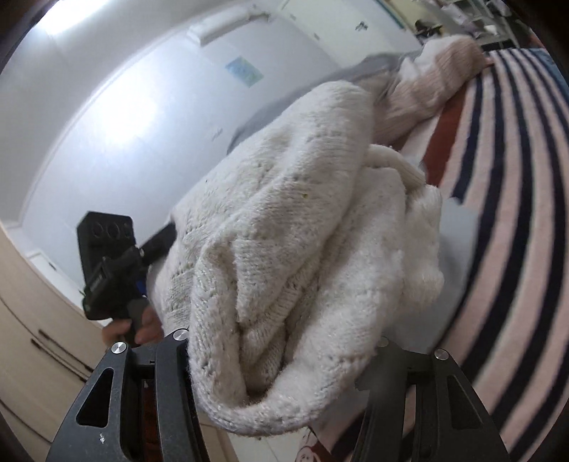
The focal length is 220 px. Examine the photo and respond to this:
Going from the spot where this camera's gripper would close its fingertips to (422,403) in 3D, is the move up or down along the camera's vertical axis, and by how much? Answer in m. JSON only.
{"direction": "down", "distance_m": 0.019}

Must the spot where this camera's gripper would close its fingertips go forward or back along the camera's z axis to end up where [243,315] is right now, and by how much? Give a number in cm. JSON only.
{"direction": "back", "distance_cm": 6.2}

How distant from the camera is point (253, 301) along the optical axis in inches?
2.62

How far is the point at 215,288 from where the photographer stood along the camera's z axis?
69 mm

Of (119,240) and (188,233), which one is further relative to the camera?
(119,240)

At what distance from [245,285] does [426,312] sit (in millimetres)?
241

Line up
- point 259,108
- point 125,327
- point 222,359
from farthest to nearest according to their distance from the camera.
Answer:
point 259,108
point 125,327
point 222,359

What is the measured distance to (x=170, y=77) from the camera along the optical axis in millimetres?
1660

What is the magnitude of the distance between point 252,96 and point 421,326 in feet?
8.542

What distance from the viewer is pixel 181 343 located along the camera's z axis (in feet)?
0.235

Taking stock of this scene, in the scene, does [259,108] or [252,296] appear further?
[259,108]

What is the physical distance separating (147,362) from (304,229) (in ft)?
0.248

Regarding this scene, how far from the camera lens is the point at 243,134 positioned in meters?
0.446

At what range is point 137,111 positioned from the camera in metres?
1.610

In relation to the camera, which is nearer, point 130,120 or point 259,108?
point 130,120

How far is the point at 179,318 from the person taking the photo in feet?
0.334

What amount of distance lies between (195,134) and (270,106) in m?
1.869

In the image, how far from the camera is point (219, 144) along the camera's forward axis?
204.6 centimetres

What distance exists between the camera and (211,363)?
61mm

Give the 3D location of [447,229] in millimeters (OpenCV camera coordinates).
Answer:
(222, -16, 228)

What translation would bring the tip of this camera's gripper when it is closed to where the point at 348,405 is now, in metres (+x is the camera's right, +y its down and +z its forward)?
(0.081, 0.162, 0.071)

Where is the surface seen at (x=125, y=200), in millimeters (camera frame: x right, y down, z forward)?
(-1532, -400, 1745)

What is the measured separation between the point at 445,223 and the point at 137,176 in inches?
91.31

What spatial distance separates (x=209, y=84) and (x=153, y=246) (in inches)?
99.41

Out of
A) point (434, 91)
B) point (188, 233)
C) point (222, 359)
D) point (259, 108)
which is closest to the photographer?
point (222, 359)

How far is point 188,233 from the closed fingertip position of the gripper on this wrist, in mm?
67

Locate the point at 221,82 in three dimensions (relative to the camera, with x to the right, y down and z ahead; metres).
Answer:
(-0.650, -1.776, 1.907)
